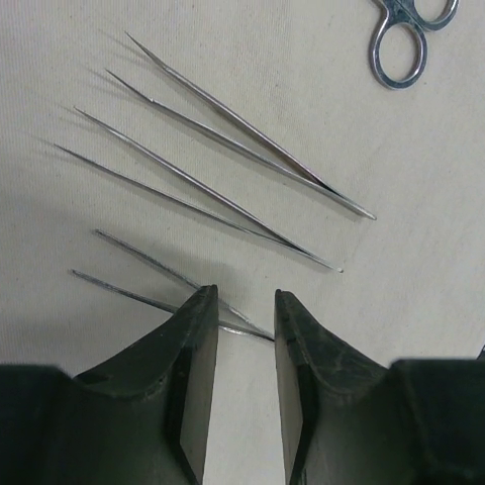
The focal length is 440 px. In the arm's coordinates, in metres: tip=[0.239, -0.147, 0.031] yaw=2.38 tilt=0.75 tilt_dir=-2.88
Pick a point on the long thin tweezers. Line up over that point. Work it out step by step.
Long thin tweezers: pixel (217, 105)
Spot straight below the gripper: (223, 281)
Gap right in the image ≈ -0.003 m
Gap up in the image ≈ 0.063 m
Image right, in the arm's axes = (cos(yaw), sin(yaw)) = (cos(2.38), sin(2.38)) = (-0.724, 0.690)
Image up, in the arm's axes = (-sin(yaw), cos(yaw)) = (-0.690, -0.724)
Move = gap right × image right + gap up × image up = -0.003 × (-0.724, 0.690) + 0.063 × (-0.690, -0.724) = (-0.041, -0.048) m
Goal = tip + move = (0.239, -0.147) + (-0.041, -0.048) = (0.198, -0.195) m
Distance to move = √((-0.041)² + (-0.048)²) = 0.063 m
Lined up already (within 0.02 m)? 0.063 ≥ 0.02, so no
